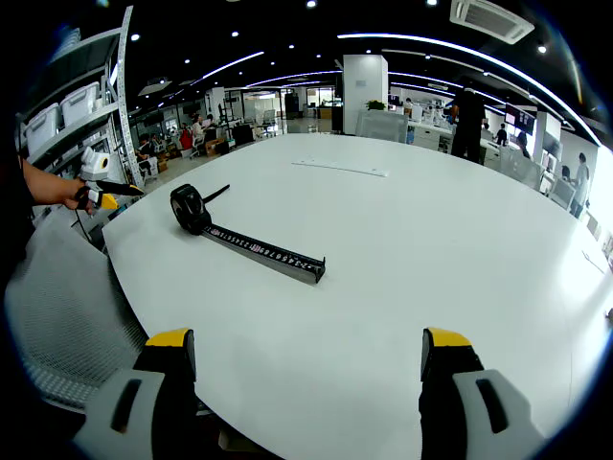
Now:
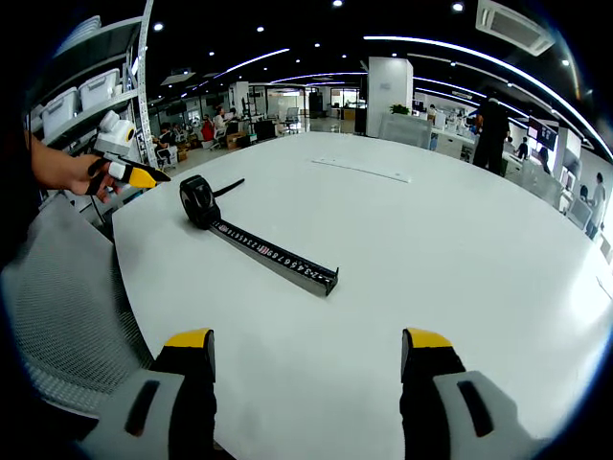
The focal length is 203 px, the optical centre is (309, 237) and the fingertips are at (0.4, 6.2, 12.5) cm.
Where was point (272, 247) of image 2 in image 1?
[263, 245]
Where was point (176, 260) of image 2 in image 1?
[173, 265]
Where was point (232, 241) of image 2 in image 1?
[224, 243]
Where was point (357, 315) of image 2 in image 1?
[346, 298]
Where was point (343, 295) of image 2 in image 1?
[331, 282]
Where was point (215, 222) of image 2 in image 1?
[207, 227]
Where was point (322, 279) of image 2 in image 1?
[311, 268]
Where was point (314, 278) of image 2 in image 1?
[304, 268]
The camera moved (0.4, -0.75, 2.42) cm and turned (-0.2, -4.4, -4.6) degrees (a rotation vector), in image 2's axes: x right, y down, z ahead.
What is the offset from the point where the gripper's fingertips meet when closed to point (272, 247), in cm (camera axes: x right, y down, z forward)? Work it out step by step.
Same point in image 1: (263, 245)
Lens distortion: small
With the camera's turn undone = (263, 245) rotated by (0.2, 4.4, 4.6) degrees = (279, 241)
Disparity in x = 279 - 272 = 7 px, too small to triangulate
Depth by eye ≈ 25.6 cm
Right of the camera = (x - centre x) × depth / focal length = (272 - 309) × 25.6 / 203 = -4.7 cm
Down from the camera = (y - centre y) × depth / focal length = (247 - 237) × 25.6 / 203 = 1.3 cm
Offset = (right, down, depth) - fingertips = (-4.7, 1.3, 25.6) - (0.4, 6.2, 12.5) = (-5.1, -4.9, 13.1) cm
Between the fingers? no
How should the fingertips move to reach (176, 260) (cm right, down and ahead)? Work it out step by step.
Same point in image 1: (173, 265)
Lens distortion: too large to triangulate
Depth by eye ≈ 25.9 cm
Right of the camera ≈ -20.2 cm
Down from the camera ≈ 3.5 cm
Offset = (right, down, depth) - fingertips = (-20.2, 3.5, 25.9) - (0.4, 6.2, 12.5) = (-20.6, -2.7, 13.4) cm
Between the fingers? no
